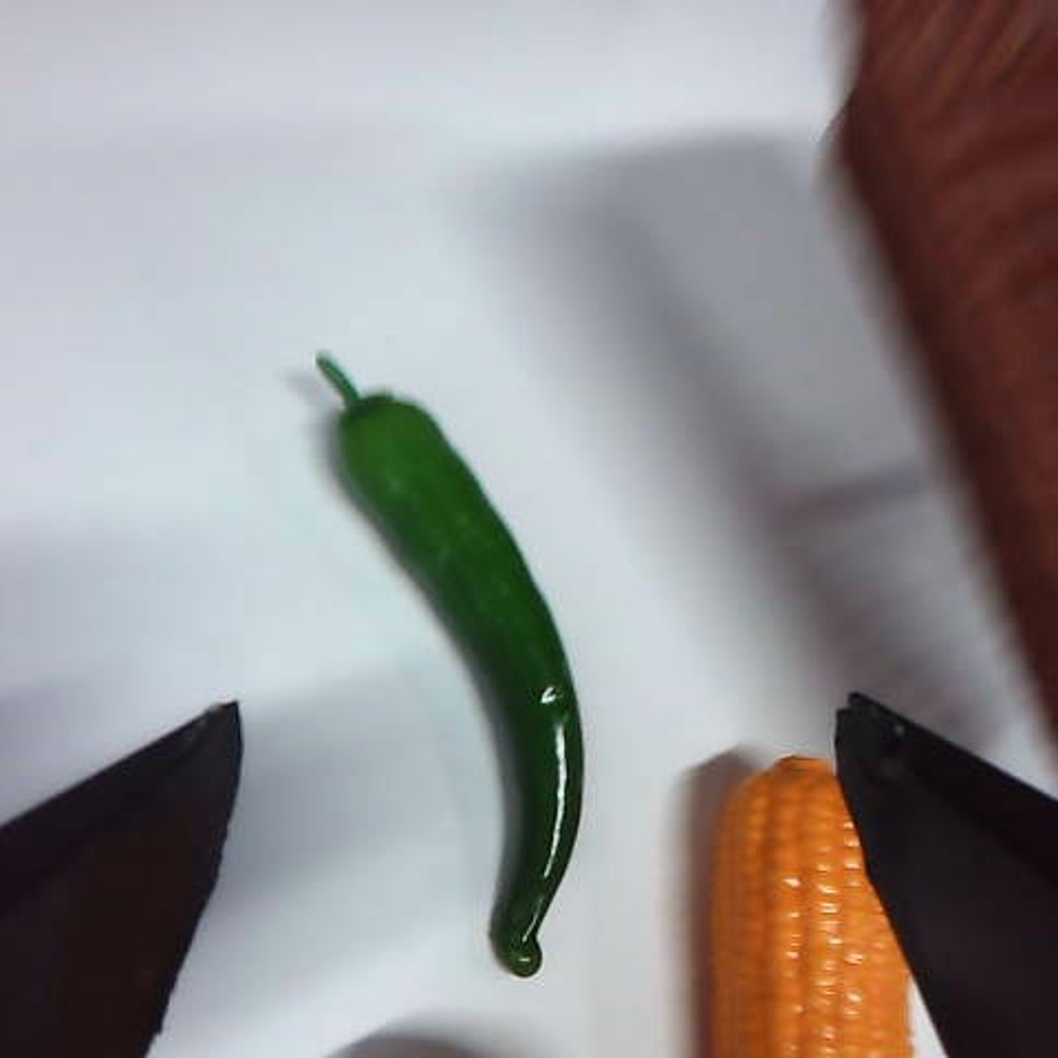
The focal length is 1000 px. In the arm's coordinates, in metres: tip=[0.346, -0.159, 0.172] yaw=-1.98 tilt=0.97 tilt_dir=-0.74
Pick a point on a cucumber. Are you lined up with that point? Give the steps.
Cucumber: at (472, 578)
Where the gripper would land if lowered vertically: (295, 918)
Offset right in the picture ≈ 0.033 m
Offset up in the picture ≈ 0.089 m
Picture right, in the arm's axes = (cos(yaw), sin(yaw)) = (cos(-1.98), sin(-1.98)) = (-0.398, -0.917)
Picture up, in the arm's axes = (-sin(yaw), cos(yaw)) = (0.917, -0.398)
Move = offset right · picture right + offset up · picture up = 0.033 · (-0.398, -0.917) + 0.089 · (0.917, -0.398) = (0.068, -0.066) m
Target = tip + move = (0.346, -0.159) + (0.068, -0.066) = (0.414, -0.225) m
Distance to move = √(0.068² + (-0.066)²) = 0.095 m
Lined up (within 0.02 m)? 0.095 ≥ 0.02, so no
